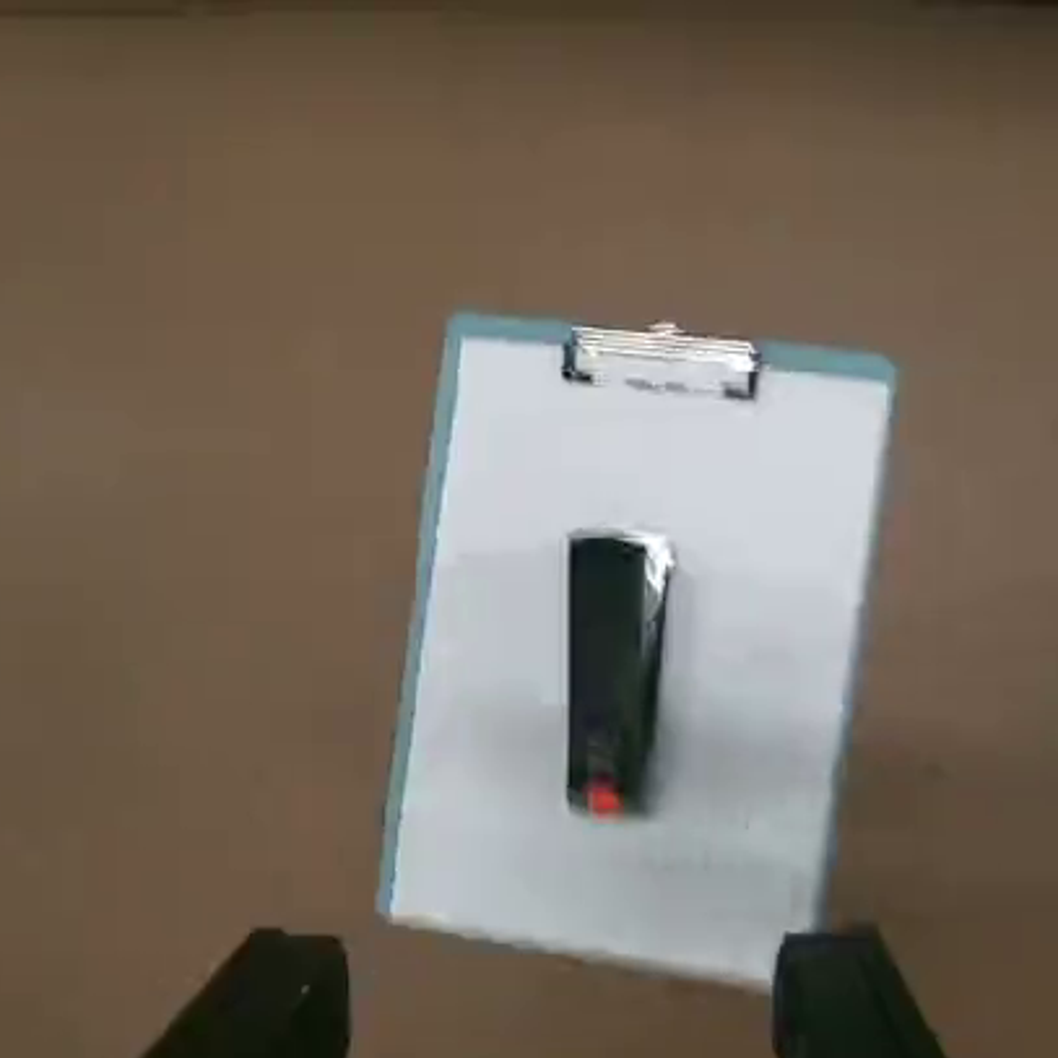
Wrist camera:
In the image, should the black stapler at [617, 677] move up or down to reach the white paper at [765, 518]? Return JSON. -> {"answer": "up"}
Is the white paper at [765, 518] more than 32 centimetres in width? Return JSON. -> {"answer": false}
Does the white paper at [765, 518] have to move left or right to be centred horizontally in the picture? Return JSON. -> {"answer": "left"}
